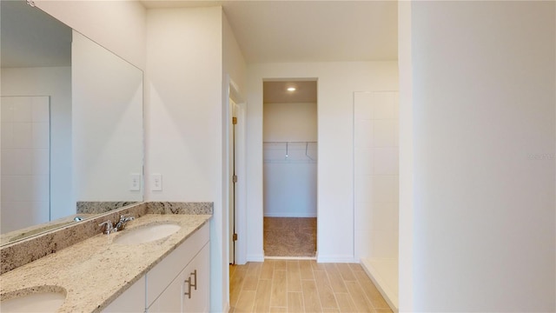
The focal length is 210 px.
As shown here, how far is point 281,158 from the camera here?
16.3 ft

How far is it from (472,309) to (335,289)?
1.25 metres

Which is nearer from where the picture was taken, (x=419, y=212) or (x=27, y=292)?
(x=27, y=292)

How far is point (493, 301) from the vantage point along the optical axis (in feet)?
3.66

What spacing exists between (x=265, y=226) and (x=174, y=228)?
9.60 ft

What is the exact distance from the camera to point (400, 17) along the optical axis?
48.8 inches

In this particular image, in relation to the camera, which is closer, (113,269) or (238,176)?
(113,269)

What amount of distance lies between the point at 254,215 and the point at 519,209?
7.51ft

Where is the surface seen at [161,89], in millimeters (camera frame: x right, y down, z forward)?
(-920, -523, 1683)

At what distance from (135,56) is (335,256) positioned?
2919 millimetres

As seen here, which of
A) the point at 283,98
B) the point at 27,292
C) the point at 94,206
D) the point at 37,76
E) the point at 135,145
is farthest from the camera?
the point at 283,98

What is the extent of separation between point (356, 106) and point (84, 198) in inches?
107

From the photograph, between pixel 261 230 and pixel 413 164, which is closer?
pixel 413 164

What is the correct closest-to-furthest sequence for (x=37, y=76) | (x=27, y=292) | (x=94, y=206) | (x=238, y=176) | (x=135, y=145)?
(x=27, y=292), (x=37, y=76), (x=94, y=206), (x=135, y=145), (x=238, y=176)

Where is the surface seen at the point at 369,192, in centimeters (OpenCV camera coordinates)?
(116, 46, 270)

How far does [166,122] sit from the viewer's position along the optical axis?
1682 millimetres

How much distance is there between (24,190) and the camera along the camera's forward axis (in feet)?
3.17

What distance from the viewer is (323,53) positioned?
2477 millimetres

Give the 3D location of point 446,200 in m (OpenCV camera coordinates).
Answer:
(0.89, 0.23, 1.12)

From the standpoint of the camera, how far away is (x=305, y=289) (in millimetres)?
2135

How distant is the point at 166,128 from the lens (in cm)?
168

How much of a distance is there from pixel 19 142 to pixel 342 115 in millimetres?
2688

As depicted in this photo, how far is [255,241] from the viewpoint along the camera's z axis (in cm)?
274
